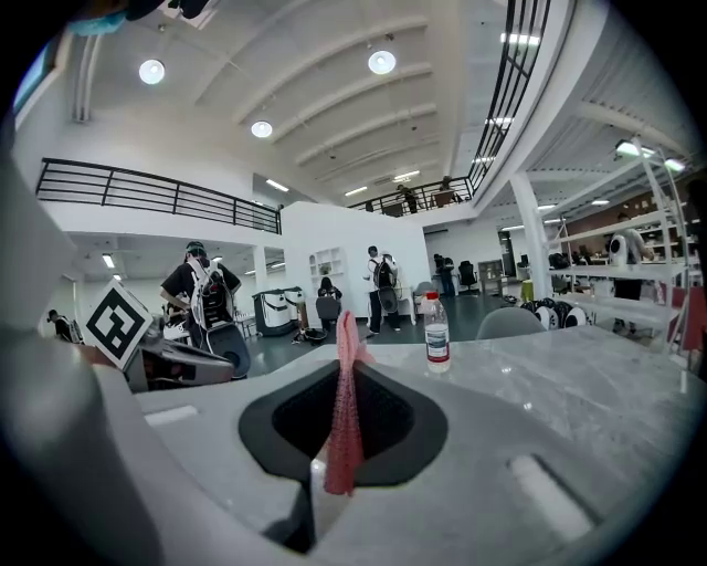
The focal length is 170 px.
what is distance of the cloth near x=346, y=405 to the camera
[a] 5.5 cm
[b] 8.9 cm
[b]
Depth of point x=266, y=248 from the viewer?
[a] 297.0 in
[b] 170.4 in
[b]
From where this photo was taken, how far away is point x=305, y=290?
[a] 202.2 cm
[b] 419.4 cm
[b]
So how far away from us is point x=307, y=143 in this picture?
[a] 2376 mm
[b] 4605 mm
[b]
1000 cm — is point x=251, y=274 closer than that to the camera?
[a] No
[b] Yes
[b]
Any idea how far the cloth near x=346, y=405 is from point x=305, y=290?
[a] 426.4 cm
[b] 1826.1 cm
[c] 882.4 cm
[a]
